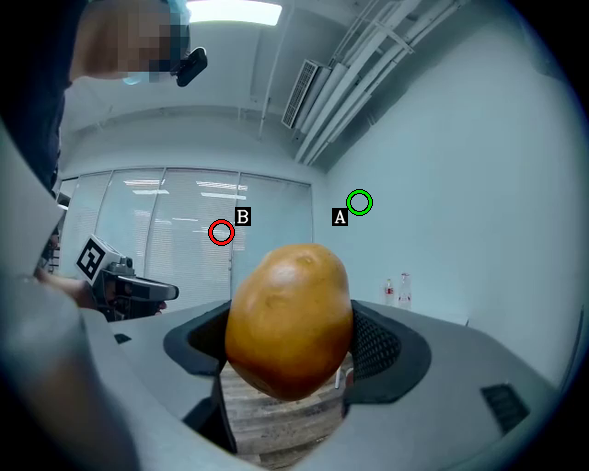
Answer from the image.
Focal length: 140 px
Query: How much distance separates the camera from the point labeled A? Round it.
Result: Roughly 158 centimeters
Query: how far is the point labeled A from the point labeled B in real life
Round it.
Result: Roughly 176 centimeters
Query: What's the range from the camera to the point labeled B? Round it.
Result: Roughly 167 centimeters
